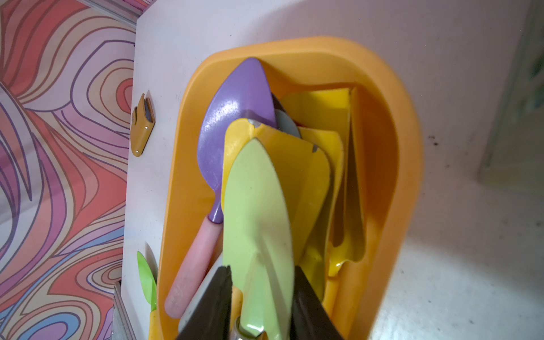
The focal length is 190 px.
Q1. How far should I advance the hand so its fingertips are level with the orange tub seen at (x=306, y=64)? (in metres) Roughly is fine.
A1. 0.04 metres

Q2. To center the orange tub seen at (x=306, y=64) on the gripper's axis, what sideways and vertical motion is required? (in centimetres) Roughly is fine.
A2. 2 centimetres to the right; 9 centimetres up

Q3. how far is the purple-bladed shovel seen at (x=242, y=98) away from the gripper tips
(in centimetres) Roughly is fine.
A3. 10 centimetres

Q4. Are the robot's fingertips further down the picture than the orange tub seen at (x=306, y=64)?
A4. yes

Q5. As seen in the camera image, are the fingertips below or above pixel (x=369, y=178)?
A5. below

